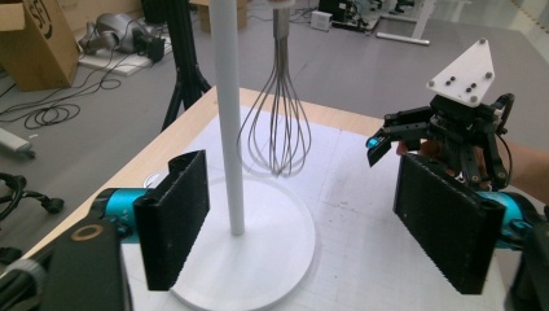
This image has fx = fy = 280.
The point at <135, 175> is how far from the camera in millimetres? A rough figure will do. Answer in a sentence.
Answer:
It's roughly 467 mm from the lens.
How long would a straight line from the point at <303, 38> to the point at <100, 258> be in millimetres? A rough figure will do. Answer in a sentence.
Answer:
That's roughly 2868 mm.
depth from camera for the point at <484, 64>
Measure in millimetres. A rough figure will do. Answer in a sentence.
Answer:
It's roughly 307 mm from the lens.
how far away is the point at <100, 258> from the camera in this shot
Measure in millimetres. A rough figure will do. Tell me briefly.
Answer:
Estimated at 53 mm.
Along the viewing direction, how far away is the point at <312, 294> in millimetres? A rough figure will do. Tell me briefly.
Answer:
327 mm, roughly.
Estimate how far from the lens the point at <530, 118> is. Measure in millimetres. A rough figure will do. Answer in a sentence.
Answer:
That's 1756 mm.
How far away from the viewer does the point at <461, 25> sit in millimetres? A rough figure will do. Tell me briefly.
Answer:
3246 mm.
